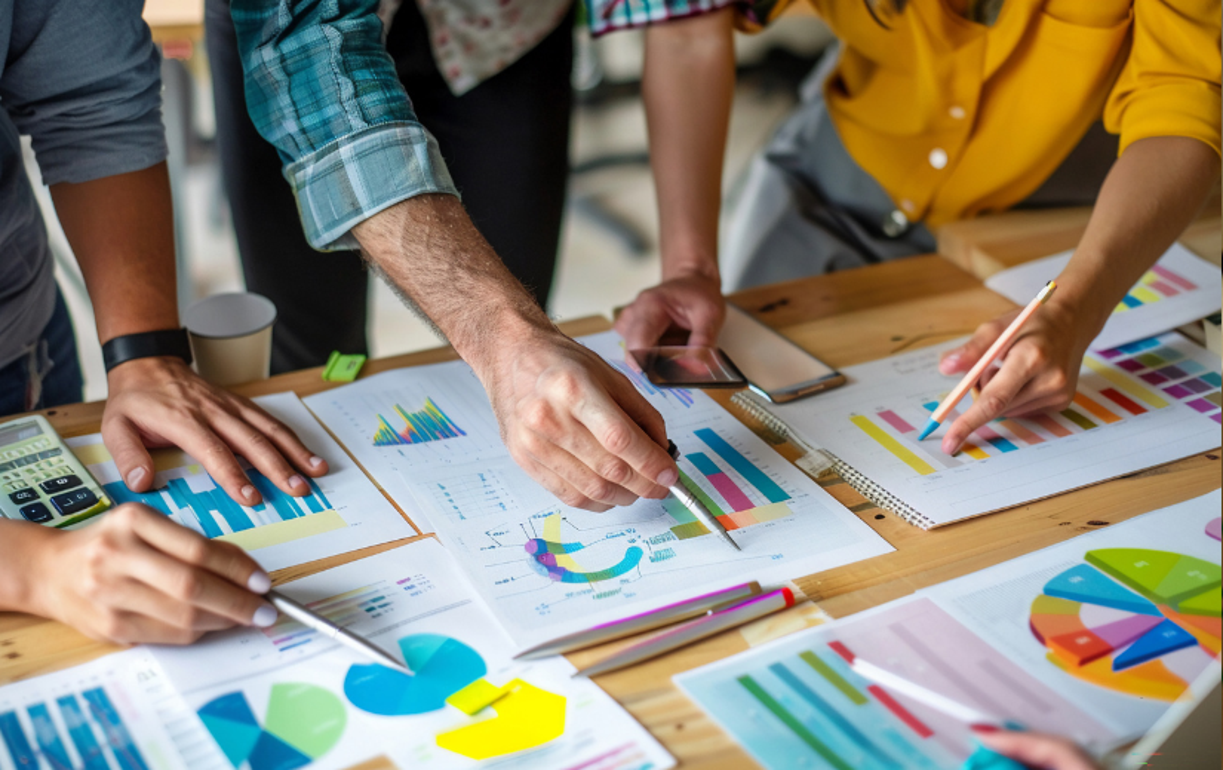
Report the depth value at the rolled-up cuff at (363, 180). Reply in plain English.
The depth is 85.2 cm.
I'd like the distance from the camera to pixel (690, 208). Reply in plain English.
I'd say 108.3 cm.
How far is the printed chart document at (584, 546) away from the rolled-up cuff at (363, 180)? Reply in plain English.
It's about 27.2 cm.
